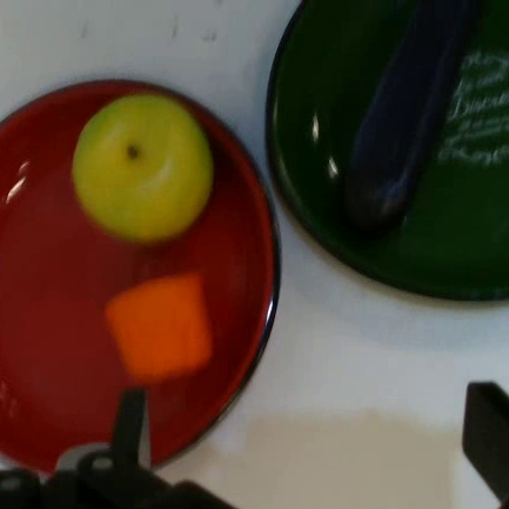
> Suppose a calibration error shifted a marker from the eggplant to the orange block at column 160, row 328. In which direction is the shift, right or left?
(1) right (2) left
2
> Suppose the eggplant was accidentally set down in the orange block at column 160, row 328's spot. To return it, should it go left or right in this view?
(1) right (2) left
1
> After mirroring the image top-to-bottom, is the apple on the right or left side?
(1) right (2) left
2
> Cropping in from just one edge, from which edge, bottom or top, would the apple survive longer than the orange block at column 160, row 328?
(1) top (2) bottom
2
> If you scatter-plot the objects' pixel coordinates on matplotlib's default y-up axes without inverting them, which of the apple or the orange block at column 160, row 328 is plotted higher?
(1) the orange block (2) the apple
1
